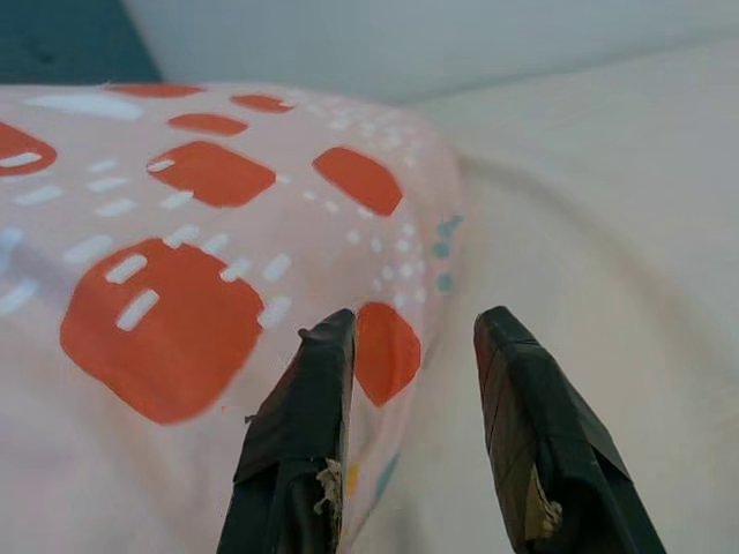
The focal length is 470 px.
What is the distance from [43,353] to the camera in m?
0.13

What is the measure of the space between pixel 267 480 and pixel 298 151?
0.21m

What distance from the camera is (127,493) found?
12.1 cm

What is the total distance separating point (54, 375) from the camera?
0.13 meters

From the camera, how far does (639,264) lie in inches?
12.93

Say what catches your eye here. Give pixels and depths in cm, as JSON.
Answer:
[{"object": "pillow", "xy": [174, 289], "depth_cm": 15.0}]

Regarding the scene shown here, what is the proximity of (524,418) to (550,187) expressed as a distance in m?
0.41

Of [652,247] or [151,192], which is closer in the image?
[151,192]

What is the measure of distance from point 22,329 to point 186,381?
2.03 inches

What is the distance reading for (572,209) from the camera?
403mm

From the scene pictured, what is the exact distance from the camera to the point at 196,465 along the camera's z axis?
0.12m

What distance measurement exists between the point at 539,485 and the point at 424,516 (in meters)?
0.17

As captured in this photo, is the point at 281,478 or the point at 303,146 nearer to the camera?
the point at 281,478

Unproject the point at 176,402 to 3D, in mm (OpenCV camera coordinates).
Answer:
(-53, 36, 128)

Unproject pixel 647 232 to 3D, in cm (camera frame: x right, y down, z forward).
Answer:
(21.1, -2.9, 35.7)

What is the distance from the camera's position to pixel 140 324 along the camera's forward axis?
13.6cm

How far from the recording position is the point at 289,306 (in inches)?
6.48

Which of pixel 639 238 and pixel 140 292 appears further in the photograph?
pixel 639 238
